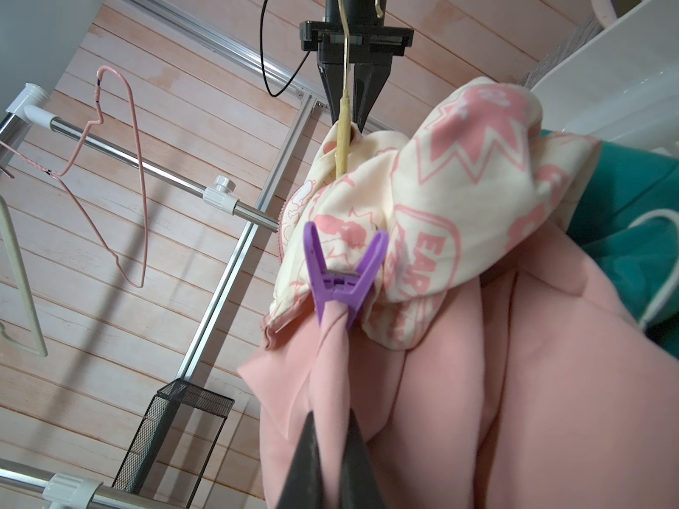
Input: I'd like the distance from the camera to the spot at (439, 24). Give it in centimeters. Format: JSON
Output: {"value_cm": 54.9}
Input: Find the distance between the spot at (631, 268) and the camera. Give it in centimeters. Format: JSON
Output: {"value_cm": 11.6}
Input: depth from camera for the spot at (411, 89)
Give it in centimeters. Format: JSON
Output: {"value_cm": 68.5}
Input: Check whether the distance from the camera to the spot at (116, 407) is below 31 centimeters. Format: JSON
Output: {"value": false}
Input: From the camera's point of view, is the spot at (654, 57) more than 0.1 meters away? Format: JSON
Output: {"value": true}
